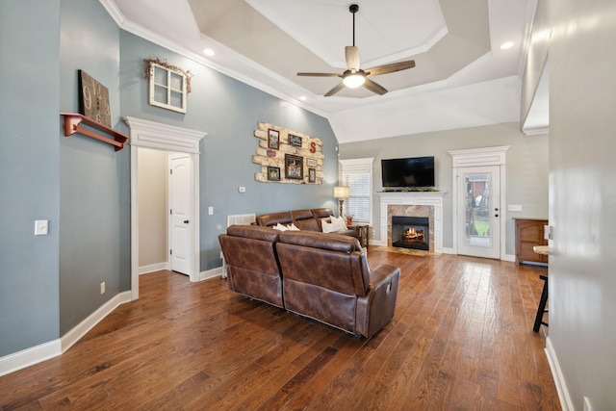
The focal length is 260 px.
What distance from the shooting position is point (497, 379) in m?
1.97

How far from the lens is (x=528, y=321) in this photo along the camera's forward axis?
9.38 ft

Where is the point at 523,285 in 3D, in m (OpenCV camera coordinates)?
(3.33, 1.24, 4.06)

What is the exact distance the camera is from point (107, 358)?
224 cm

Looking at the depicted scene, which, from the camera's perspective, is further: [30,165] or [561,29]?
[30,165]

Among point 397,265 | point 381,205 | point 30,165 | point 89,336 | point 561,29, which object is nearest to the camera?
point 561,29

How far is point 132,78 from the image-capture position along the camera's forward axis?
3494mm

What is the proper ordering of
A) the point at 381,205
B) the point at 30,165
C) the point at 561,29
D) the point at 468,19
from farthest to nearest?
1. the point at 381,205
2. the point at 468,19
3. the point at 30,165
4. the point at 561,29

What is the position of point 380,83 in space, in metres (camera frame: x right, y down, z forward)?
(1.50, -2.52, 5.41)

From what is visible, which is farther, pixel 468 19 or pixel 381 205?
pixel 381 205

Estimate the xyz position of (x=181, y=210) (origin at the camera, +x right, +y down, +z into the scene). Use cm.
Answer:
(-225, 9, 467)

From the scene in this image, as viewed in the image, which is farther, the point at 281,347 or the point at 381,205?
the point at 381,205

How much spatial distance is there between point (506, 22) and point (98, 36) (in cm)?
482

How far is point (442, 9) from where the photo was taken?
3.23 m

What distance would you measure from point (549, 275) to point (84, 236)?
4.46m

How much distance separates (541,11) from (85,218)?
195 inches

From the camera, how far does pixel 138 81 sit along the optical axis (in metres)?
3.55

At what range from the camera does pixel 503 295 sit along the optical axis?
368cm

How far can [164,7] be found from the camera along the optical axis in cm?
314

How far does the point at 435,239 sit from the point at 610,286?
5.79 m

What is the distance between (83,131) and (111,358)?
2072 millimetres

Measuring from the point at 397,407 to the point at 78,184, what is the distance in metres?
3.37

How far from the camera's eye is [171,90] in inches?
154
